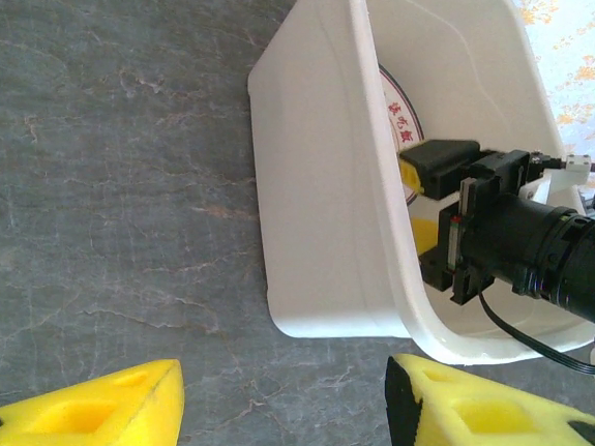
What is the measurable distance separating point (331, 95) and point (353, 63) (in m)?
0.039

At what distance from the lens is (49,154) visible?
292 mm

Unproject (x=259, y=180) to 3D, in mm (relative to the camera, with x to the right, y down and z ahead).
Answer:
(-36, -39, 376)

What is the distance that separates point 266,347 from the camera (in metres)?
0.345

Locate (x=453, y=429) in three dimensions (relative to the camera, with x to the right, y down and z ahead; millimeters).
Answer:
(23, 31, 61)

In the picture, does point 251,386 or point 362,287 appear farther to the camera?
point 251,386

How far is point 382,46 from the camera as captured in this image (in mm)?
439

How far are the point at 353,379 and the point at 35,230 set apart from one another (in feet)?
0.974

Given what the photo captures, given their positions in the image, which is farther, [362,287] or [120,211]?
[120,211]

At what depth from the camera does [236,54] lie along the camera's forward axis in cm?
42.4

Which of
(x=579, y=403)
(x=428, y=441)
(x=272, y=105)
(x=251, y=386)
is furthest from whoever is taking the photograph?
(x=579, y=403)

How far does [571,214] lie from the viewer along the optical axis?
250 millimetres

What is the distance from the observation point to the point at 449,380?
78 mm

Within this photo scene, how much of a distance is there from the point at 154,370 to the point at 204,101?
1.117ft

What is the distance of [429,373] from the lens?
0.081 m

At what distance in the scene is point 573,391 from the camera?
59.0cm

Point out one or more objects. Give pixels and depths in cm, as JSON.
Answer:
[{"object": "plate", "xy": [400, 113], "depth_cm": 46.9}, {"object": "countertop", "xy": [88, 164], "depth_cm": 30.6}]

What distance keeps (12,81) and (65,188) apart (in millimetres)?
91
